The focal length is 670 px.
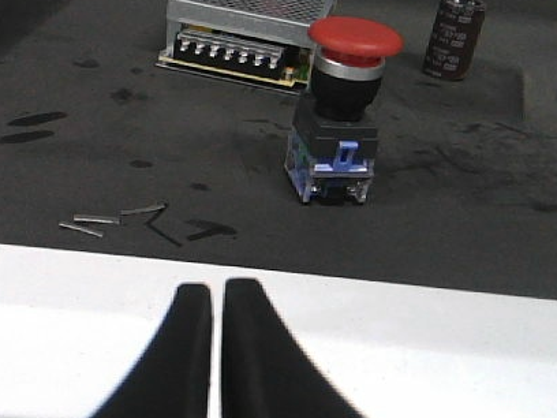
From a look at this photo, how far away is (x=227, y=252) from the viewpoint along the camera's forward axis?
0.27 meters

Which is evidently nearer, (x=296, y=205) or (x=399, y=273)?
(x=399, y=273)

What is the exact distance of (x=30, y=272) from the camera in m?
0.20

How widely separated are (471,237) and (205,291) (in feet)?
0.69

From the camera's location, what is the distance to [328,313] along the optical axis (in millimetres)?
210

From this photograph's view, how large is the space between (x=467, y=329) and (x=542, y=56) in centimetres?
39.4

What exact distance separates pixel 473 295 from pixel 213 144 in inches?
6.24

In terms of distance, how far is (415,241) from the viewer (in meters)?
0.29

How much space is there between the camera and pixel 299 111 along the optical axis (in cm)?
30.5

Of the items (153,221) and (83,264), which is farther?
(153,221)

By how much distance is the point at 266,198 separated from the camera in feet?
1.00

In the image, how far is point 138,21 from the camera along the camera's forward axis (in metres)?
0.49

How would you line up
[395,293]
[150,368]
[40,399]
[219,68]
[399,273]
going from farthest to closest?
[219,68], [399,273], [395,293], [40,399], [150,368]

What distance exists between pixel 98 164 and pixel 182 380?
236 mm

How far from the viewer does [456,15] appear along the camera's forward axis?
17.52 inches

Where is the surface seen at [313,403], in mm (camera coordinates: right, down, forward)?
(4, 22, 79)

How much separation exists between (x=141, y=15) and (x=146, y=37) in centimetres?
4.8

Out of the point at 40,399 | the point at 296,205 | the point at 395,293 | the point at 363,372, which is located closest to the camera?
the point at 40,399

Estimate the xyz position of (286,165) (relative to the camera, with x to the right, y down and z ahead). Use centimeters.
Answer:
(0.4, -2.1, 32.6)

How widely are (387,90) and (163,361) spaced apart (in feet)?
1.22

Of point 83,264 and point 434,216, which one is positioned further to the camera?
point 434,216

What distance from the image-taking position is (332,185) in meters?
0.30

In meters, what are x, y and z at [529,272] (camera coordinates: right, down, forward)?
(0.100, 0.025, 0.287)
